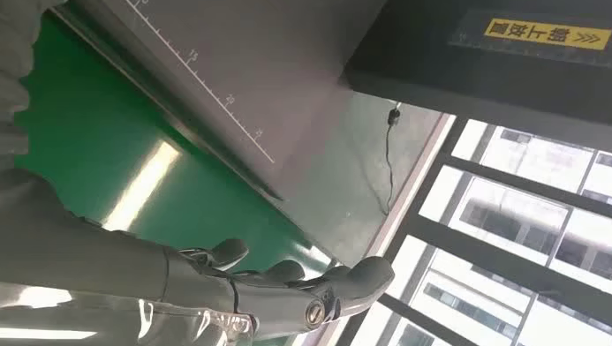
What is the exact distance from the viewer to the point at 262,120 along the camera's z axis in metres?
0.34

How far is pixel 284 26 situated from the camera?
1.059 ft

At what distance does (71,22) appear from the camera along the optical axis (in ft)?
0.73

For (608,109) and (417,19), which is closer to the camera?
(608,109)

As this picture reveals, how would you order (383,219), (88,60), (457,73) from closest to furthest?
(88,60)
(457,73)
(383,219)

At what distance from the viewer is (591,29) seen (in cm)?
32.4

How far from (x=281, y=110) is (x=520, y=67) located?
0.690ft

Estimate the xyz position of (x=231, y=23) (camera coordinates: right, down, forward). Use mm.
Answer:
(-55, -111, 279)

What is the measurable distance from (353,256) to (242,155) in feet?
1.38

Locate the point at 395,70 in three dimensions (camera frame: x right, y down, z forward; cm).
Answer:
(8.8, -10.2, 38.2)

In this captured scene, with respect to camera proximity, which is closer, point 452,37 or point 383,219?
point 452,37

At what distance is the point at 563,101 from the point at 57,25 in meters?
0.37

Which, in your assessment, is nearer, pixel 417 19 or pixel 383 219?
pixel 417 19

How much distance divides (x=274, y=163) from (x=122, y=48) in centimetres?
17.5

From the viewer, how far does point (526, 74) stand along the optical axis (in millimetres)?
328

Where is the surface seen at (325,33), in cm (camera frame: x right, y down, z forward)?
(1.8, -13.4, 36.8)

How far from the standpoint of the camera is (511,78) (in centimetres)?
33.2

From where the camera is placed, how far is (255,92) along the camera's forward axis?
31.9cm

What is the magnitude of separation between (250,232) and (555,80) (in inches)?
13.49

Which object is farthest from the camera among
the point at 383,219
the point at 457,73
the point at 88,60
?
the point at 383,219

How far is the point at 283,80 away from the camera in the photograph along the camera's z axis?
34.2 centimetres

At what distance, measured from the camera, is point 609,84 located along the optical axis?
29.9 cm

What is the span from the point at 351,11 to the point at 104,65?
0.24 meters
